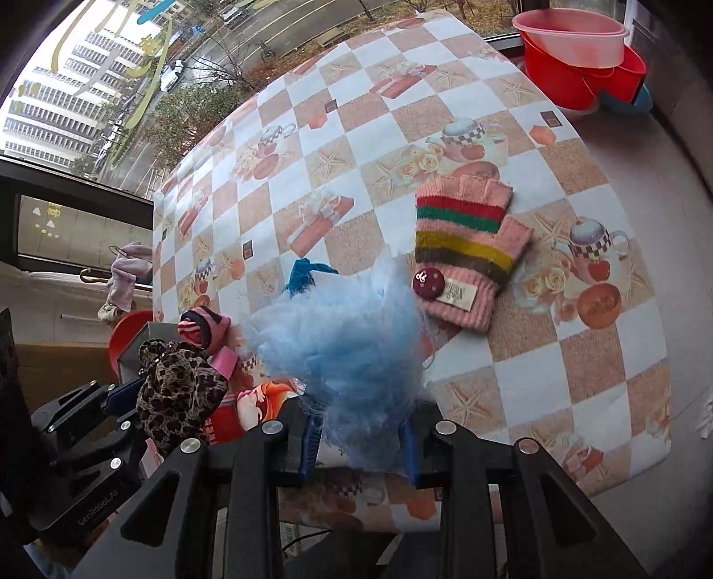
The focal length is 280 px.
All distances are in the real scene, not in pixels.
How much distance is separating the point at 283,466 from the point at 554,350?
238mm

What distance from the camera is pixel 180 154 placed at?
349.6 centimetres

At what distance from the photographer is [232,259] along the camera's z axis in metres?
0.374

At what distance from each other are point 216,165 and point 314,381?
0.519 meters

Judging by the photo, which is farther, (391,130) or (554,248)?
(391,130)

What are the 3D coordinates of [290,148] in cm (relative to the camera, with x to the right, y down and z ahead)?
(-10.2, -23.1, 35.0)

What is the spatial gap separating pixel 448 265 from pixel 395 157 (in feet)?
0.482

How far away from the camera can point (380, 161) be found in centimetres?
28.8

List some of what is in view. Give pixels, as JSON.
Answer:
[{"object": "pale blue fluffy tuft", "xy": [347, 352]}]

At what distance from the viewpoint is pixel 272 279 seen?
0.336 m

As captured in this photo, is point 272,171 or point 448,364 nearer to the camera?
point 448,364

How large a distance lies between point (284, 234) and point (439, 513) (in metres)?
0.372

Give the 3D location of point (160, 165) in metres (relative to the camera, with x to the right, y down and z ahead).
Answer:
(-3.569, -2.495, 3.510)

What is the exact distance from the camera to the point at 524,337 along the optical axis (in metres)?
0.214

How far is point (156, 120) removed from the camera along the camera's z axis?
2.908 meters

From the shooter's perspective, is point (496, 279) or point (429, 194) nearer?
point (496, 279)

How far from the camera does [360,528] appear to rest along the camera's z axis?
246 millimetres

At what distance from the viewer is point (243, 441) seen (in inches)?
2.77
